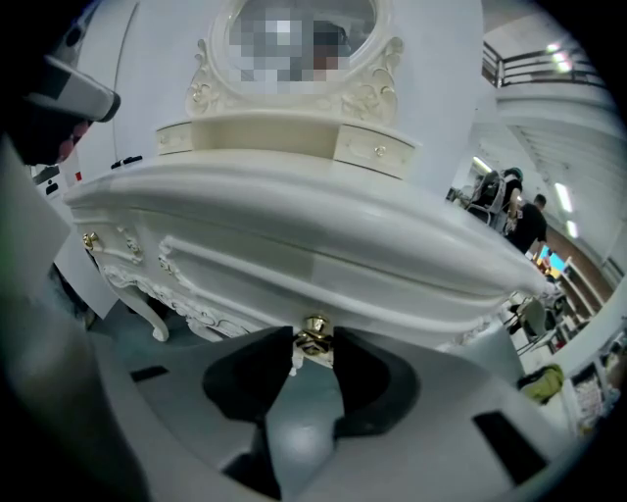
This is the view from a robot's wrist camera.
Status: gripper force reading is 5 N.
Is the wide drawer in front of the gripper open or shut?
Shut

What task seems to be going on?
Grasping a drawer knob

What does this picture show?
A gripper is in front of an ornate white dressing table with a mirror, in a large room with people in the background.

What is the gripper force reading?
The gripper force reading is 5 N.

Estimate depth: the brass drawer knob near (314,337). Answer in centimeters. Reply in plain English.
The brass drawer knob near (314,337) lies at roughly 10 cm from the camera.

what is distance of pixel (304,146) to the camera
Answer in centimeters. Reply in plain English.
The estimated depth of pixel (304,146) from the camera is 34 cm.

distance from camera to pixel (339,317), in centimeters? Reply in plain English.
The depth of pixel (339,317) is 10 cm.

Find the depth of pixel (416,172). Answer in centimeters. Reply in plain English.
The range from the camera to pixel (416,172) is 37 cm.

